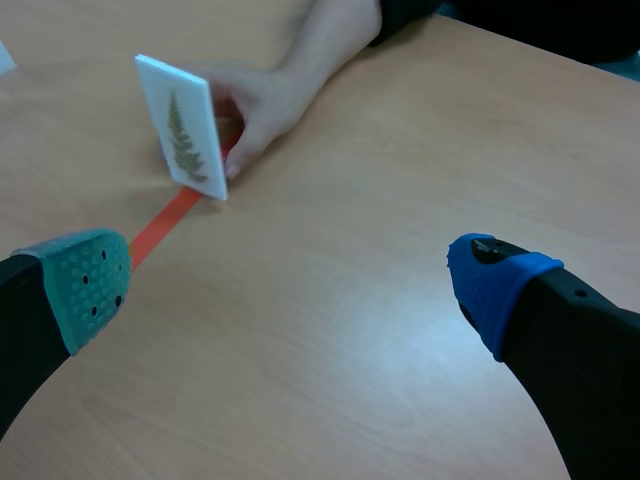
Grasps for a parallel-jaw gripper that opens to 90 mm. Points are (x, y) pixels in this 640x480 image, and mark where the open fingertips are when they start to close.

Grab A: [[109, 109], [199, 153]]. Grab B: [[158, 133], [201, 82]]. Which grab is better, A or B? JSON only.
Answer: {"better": "B", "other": "misses"}

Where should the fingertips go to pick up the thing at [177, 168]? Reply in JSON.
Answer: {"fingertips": [[132, 85], [230, 127]]}

